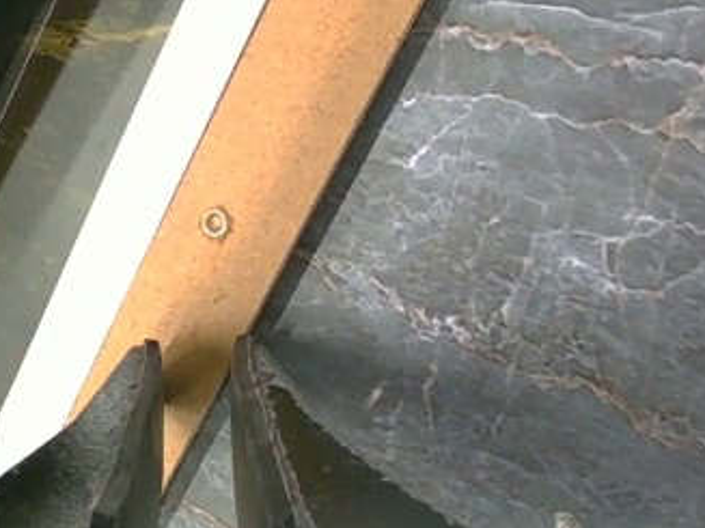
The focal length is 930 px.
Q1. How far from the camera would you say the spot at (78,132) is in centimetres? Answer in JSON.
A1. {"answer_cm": 15.2}

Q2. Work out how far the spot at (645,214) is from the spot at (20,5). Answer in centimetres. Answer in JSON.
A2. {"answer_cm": 10.0}

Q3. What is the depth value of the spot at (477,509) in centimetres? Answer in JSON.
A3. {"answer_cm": 14.6}

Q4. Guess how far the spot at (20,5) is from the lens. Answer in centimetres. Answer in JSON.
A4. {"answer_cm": 14.4}

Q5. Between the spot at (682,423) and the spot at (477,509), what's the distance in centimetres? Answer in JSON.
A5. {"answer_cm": 3.2}

